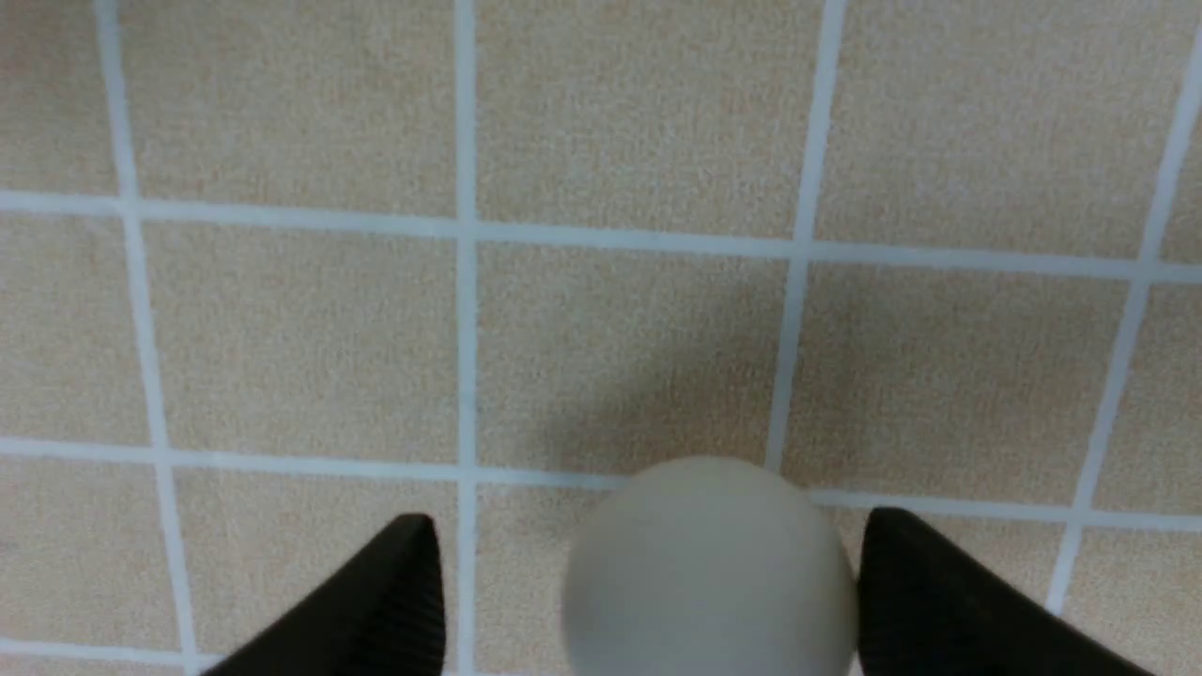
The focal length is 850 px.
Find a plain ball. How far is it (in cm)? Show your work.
Location: (711, 585)
Edge pixels: (568, 566), (849, 566)
Span in pixels = 849 - 568 = 281 px
True span ≈ 3.7 cm
Distance from the camera = focal length · true span / span in pixels = 850 · 3.7 / 281 = 11.2 cm
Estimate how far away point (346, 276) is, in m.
0.125
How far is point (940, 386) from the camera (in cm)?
13.0
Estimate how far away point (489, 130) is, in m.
0.118
